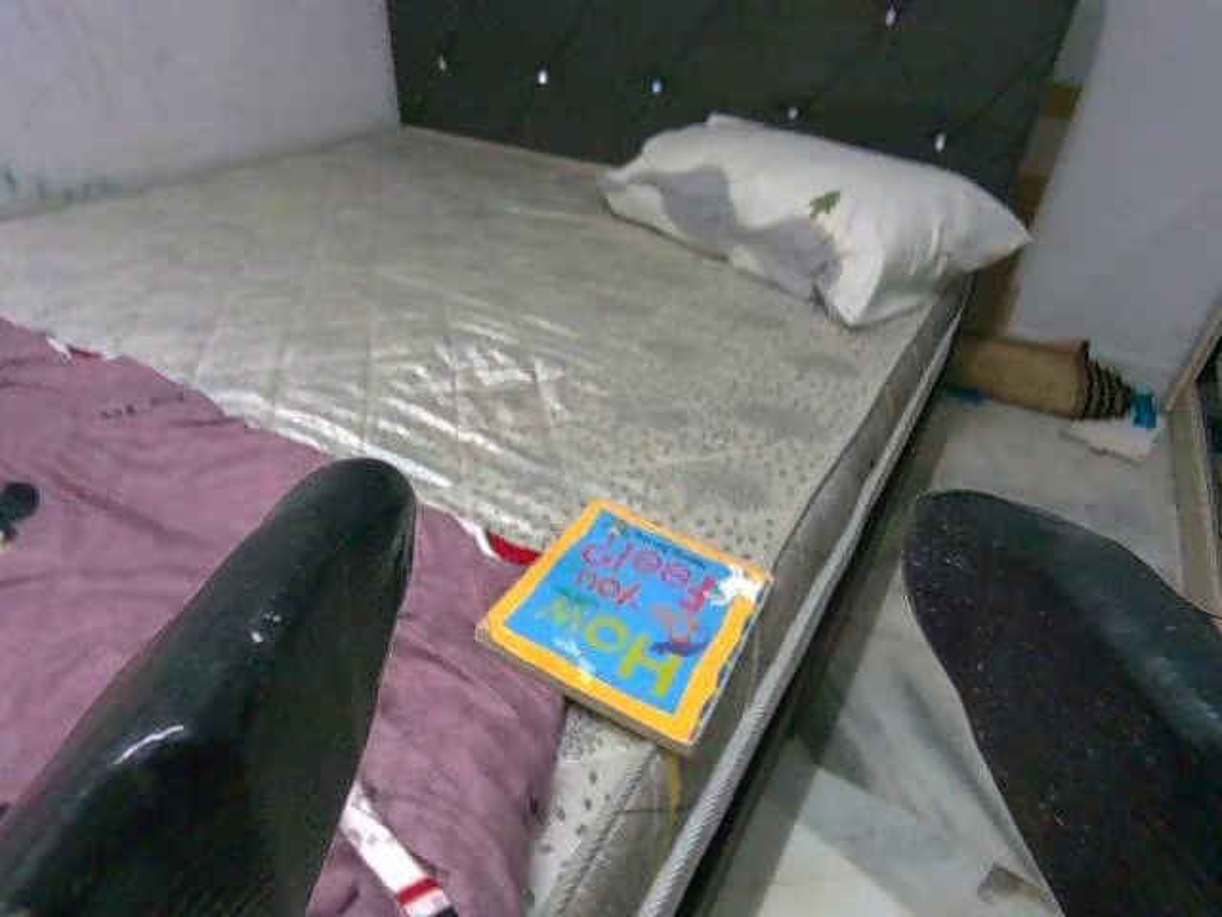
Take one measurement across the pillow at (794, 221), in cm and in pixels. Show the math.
Actual span ≈ 65.8 cm
Opposite edges: (605, 174), (980, 268)
Span in pixels = √((980 − 605)² + (268 − 174)²) = 387 px
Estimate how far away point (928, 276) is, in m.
1.126
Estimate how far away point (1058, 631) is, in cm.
7.1
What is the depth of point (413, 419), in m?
0.819
